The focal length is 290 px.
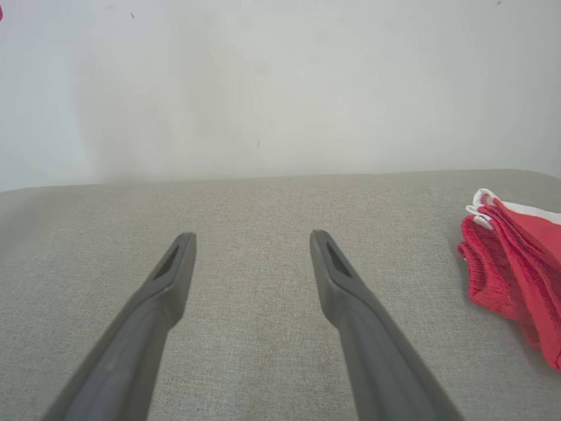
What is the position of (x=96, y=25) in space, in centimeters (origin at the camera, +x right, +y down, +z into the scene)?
(-32.9, -33.1, 50.2)

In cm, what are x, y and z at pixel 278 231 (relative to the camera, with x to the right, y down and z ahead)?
(-0.2, 2.4, 34.0)

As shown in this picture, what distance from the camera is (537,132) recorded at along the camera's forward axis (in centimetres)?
53.4

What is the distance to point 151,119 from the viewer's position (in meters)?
0.591

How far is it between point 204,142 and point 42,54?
0.352 metres

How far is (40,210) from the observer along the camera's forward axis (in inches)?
17.06

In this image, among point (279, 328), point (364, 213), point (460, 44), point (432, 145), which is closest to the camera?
point (279, 328)

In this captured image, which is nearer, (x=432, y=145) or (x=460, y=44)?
(x=460, y=44)

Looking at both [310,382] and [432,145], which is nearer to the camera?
[310,382]

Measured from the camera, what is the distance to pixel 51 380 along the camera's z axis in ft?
0.700

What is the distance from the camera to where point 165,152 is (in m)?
0.628

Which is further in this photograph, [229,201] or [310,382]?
[229,201]

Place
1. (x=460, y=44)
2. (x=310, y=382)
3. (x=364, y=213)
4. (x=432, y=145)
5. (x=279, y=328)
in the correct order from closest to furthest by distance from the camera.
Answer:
(x=310, y=382)
(x=279, y=328)
(x=364, y=213)
(x=460, y=44)
(x=432, y=145)

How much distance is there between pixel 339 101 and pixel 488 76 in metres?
0.243

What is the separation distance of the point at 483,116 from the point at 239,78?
0.443 meters

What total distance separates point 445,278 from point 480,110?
0.405 m

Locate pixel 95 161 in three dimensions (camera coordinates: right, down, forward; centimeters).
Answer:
(-43.7, -11.8, 65.6)

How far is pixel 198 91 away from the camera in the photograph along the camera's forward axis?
0.554 metres

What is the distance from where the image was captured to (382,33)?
0.479 m

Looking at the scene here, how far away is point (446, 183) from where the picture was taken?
41.1cm

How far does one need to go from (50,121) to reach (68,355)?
0.596m

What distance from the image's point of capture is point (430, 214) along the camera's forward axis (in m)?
0.348

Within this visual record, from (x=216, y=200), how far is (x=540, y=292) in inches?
14.17
